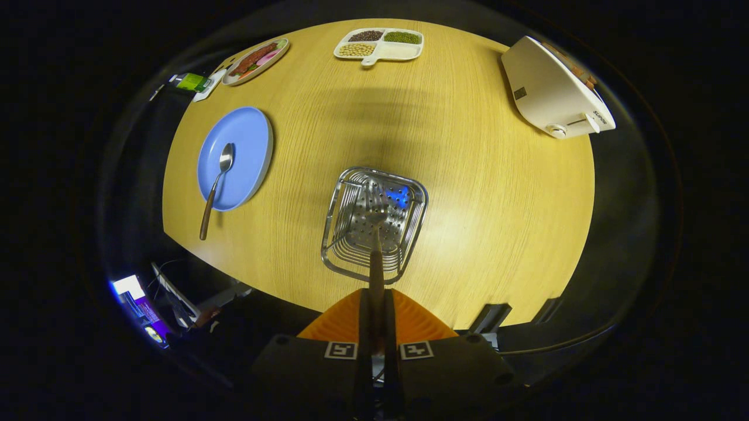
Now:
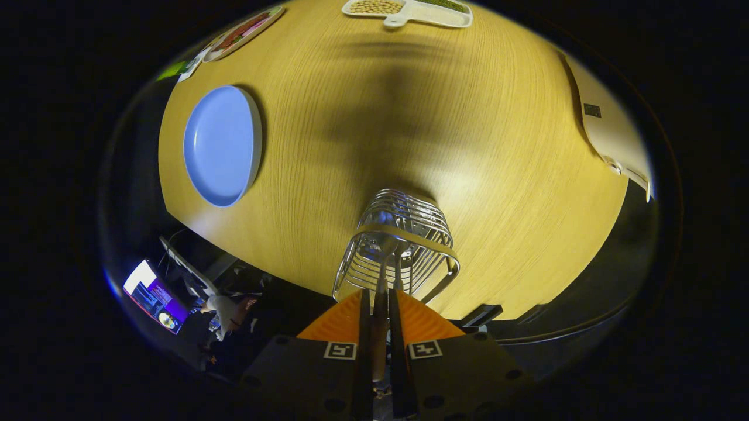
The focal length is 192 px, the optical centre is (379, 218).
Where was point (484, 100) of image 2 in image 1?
[432, 113]
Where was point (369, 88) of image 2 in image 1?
[352, 115]
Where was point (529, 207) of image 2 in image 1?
[494, 187]
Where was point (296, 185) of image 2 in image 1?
[295, 192]
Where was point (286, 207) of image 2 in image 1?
[284, 214]
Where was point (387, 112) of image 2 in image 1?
[365, 130]
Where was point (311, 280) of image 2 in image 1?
[302, 295]
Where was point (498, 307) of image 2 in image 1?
[505, 307]
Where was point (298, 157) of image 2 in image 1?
[299, 169]
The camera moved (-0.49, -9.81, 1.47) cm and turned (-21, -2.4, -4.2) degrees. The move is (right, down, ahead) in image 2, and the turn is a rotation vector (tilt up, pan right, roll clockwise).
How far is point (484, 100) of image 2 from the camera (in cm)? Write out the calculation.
Same point in image 1: (432, 113)
Lens distortion: too large to triangulate
Depth ≈ 13.0 cm
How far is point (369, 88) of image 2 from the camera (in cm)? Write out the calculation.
Same point in image 1: (352, 115)
Lens distortion: too large to triangulate
Depth ≈ 14.7 cm
